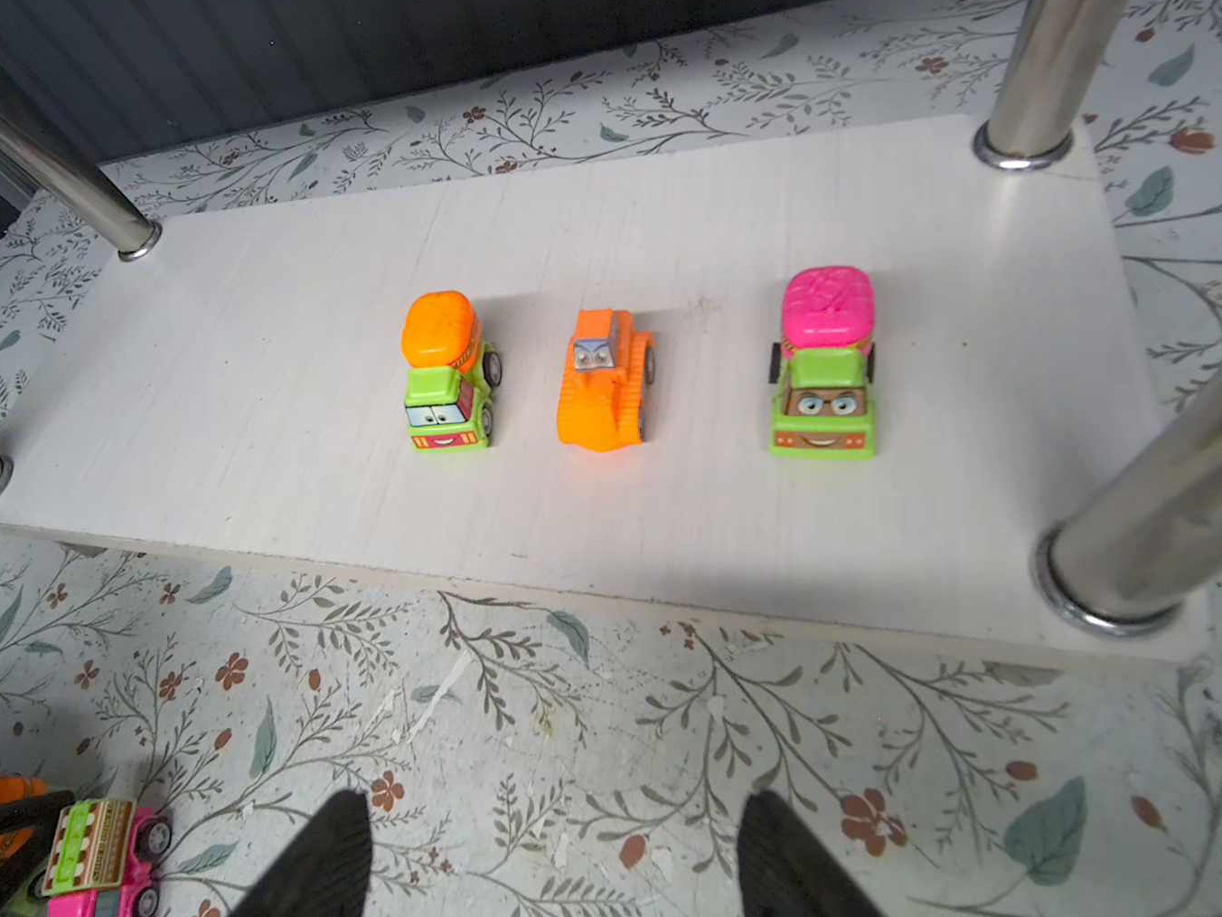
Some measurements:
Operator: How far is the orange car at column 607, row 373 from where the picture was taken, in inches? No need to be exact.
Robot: 8 inches
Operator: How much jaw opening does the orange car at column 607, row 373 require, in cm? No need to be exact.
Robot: 3 centimetres
